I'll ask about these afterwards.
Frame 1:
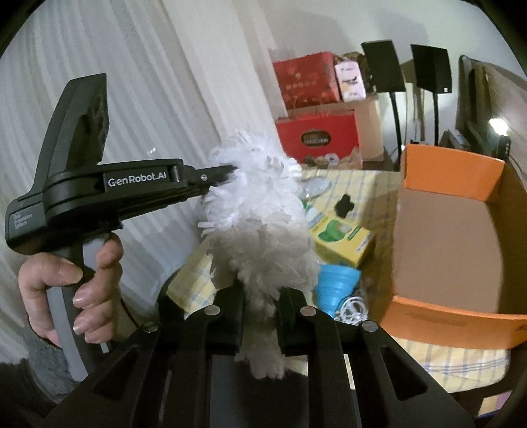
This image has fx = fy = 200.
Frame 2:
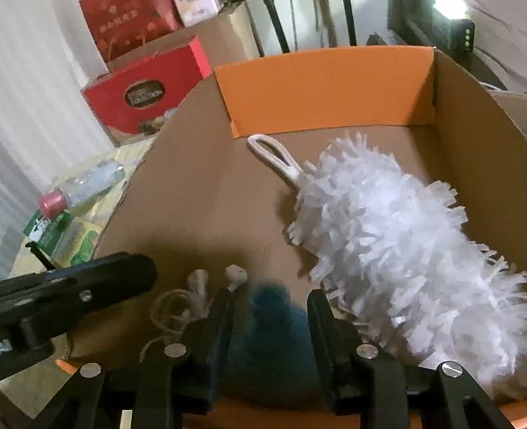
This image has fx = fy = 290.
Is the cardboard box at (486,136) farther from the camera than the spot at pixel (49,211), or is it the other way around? Out of the cardboard box at (486,136) and the spot at pixel (49,211), the one further from the camera is the spot at pixel (49,211).
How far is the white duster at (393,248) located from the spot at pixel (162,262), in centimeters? Measured in 3D, the distance from the white duster at (393,248) to the spot at pixel (162,262) is 15.6 cm.
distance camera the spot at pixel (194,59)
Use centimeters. The spot at pixel (194,59) sits 55.8 cm from the camera.
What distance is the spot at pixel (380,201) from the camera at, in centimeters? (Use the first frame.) The distance between the lens and the spot at pixel (380,201) is 32.3 cm.
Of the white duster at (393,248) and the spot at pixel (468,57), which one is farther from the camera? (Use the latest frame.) Between the spot at pixel (468,57) and the white duster at (393,248), the more distant from the lens is the spot at pixel (468,57).
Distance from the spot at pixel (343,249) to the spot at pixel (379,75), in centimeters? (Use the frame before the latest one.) The actual distance between the spot at pixel (379,75) and the spot at pixel (343,249) is close to 74.7 cm.
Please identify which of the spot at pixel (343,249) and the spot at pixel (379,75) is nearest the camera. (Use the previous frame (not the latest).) Of the spot at pixel (343,249) and the spot at pixel (379,75), nearest the camera position is the spot at pixel (343,249).
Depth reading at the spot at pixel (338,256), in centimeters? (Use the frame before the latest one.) Along the camera's viewing axis, the spot at pixel (338,256) is 23.8 cm out.
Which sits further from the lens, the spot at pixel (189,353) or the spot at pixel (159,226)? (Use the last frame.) Comparing the spot at pixel (159,226) with the spot at pixel (189,353), the object at greater depth is the spot at pixel (159,226).
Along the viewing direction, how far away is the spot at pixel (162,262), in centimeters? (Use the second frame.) Along the camera's viewing axis, the spot at pixel (162,262) is 20.0 cm out.
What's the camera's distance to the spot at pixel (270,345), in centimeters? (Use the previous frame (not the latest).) Relative to the camera, the spot at pixel (270,345) sits at a depth of 9.4 cm.
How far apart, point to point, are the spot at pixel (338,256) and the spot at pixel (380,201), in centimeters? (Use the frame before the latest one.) The actual distance between the spot at pixel (338,256) and the spot at pixel (380,201) is close to 17.0 cm.
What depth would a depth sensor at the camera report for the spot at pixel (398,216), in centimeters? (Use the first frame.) The spot at pixel (398,216) appears at a camera distance of 17.8 cm.
